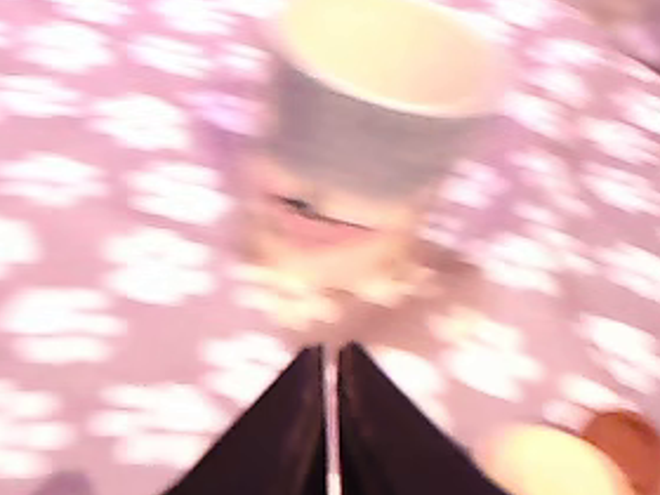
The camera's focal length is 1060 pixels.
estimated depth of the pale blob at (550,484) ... 26.9 cm
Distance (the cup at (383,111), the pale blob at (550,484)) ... 11.3 cm
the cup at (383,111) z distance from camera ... 31.4 cm
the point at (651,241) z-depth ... 44.2 cm
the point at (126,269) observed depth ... 34.2 cm
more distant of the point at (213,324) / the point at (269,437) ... the point at (213,324)
